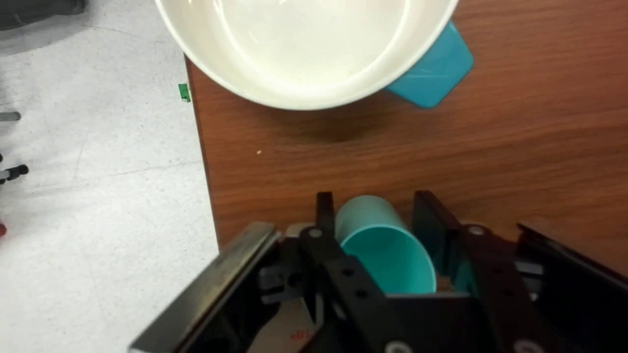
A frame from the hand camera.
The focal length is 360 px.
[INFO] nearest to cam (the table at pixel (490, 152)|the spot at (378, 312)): the spot at (378, 312)
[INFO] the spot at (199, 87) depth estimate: 213 mm
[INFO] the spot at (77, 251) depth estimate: 1097 mm
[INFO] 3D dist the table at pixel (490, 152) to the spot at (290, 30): 134 mm
